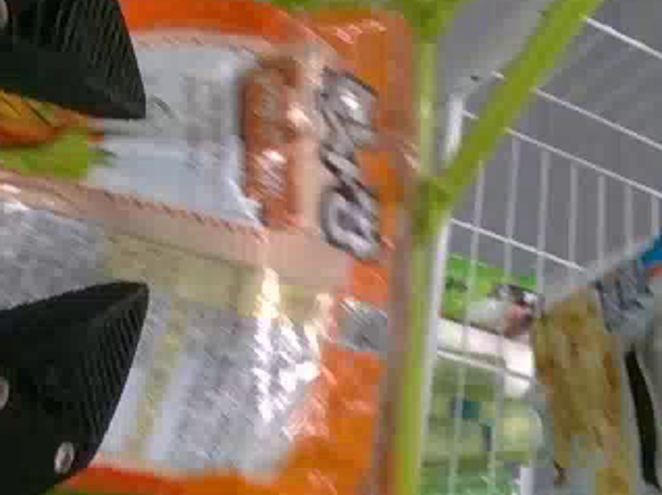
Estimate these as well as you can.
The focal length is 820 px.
Check whether the distance from the camera to the spot at pixel 621,437 is below 0.2m.
[A] Yes
[B] No
B
Nearer to camera: the spot at pixel 658,13, or the spot at pixel 454,377?
[A] the spot at pixel 658,13
[B] the spot at pixel 454,377
B
How far would I have to move to get from the spot at pixel 658,13 to the spot at pixel 631,425 in a straight line?
[A] 5.74m
[B] 10.80m
[C] 1.62m
[D] 3.05m
C
Distance of the spot at pixel 588,394 from the lens?
[A] 0.43m
[B] 0.86m
[C] 1.68m
A
please estimate depth for the spot at pixel 631,425
[A] 0.85m
[B] 0.40m
B
Can you estimate how far the spot at pixel 454,377 is from the spot at pixel 490,410?
[A] 0.12m
[B] 0.07m
[C] 0.04m
[D] 0.03m
C
The spot at pixel 65,21 and the spot at pixel 621,437: distance?
[A] 0.08m
[B] 0.17m
[C] 0.35m
[D] 0.72m
C
